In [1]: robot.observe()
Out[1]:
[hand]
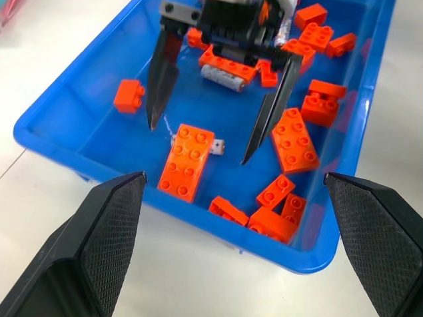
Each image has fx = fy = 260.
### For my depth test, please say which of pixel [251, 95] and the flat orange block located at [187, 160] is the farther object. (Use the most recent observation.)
pixel [251, 95]

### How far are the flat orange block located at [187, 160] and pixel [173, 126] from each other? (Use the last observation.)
about 5 cm

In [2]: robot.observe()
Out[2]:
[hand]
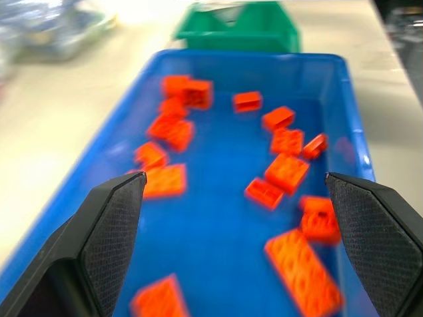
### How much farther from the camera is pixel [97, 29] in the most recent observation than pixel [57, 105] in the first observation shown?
30 cm

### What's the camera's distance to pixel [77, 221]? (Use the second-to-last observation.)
about 6 cm

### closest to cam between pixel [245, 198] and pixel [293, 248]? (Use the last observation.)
pixel [293, 248]

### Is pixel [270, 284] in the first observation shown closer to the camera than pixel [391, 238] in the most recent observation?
no

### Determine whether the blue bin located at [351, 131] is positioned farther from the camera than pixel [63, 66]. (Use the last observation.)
no

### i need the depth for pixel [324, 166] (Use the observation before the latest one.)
about 20 cm

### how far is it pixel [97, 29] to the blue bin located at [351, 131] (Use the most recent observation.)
about 50 cm

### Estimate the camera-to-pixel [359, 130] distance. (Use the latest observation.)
about 22 cm

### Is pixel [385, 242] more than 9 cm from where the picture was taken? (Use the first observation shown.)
no

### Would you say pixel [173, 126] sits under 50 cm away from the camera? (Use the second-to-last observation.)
yes

